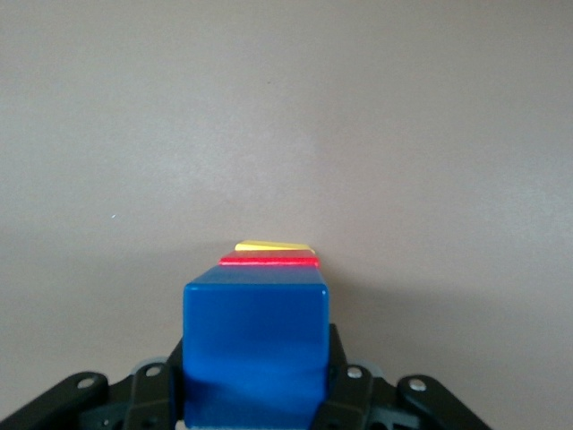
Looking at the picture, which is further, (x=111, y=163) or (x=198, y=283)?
(x=111, y=163)

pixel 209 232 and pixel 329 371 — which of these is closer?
pixel 329 371

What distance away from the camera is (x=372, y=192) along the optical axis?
0.873 feet

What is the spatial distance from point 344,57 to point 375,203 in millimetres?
116

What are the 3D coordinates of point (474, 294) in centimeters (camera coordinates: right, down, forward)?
(14.3, 6.0, 26.6)

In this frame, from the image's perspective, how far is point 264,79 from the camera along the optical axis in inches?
10.50

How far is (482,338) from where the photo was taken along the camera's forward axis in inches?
10.44

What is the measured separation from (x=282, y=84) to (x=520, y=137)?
190 millimetres

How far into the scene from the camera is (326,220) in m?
0.265

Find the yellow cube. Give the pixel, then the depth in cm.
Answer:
(269,245), 25.3 cm

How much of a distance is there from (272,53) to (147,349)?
24.7 cm

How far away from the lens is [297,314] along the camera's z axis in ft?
0.380

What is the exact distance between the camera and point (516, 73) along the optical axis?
0.269 meters

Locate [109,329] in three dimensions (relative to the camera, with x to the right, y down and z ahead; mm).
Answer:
(-136, 86, 262)

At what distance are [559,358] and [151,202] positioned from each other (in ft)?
1.102

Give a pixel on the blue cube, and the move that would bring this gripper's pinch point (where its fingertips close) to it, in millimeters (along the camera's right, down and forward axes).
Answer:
[256,345], offset (0, -16, -48)

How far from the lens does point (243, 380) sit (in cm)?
11.6

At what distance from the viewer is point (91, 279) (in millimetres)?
263

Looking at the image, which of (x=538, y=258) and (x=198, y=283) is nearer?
(x=198, y=283)
